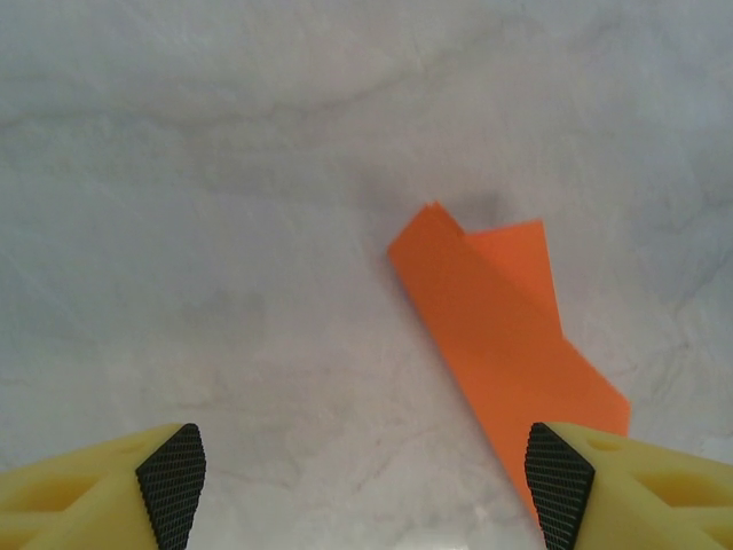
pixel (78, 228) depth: 0.157 m
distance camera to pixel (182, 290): 0.165 m
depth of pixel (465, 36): 0.211 m
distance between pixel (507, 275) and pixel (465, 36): 0.118 m
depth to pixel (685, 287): 0.236 m
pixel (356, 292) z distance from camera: 0.184 m
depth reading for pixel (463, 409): 0.193 m
